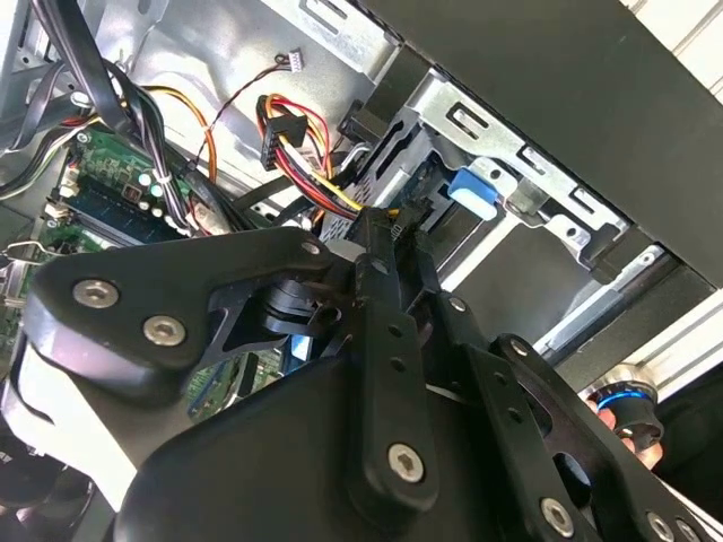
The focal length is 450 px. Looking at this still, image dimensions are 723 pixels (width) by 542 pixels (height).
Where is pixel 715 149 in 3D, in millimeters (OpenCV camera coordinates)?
(99, -33, 123)

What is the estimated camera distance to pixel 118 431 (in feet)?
0.201

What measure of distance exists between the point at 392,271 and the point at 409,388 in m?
0.050

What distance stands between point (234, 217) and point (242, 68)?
9.6cm

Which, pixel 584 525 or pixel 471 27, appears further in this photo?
pixel 471 27

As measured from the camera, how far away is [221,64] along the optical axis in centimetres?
27.1

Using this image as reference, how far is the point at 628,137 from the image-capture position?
0.121m

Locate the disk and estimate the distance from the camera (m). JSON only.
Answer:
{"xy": [475, 192], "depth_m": 0.143}

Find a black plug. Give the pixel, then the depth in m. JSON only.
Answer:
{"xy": [406, 218], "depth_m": 0.155}

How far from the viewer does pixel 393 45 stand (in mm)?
114

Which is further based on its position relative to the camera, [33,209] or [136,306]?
[33,209]

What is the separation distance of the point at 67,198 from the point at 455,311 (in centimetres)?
26.2

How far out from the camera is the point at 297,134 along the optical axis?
0.163 metres

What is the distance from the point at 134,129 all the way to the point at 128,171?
0.090 m

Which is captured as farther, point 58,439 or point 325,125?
point 325,125

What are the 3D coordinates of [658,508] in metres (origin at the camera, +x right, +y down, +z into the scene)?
(0.054, 0.044, 0.081)

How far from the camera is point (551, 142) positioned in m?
0.122

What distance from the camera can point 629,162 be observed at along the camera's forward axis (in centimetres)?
12.5

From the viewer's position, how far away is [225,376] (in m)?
0.347
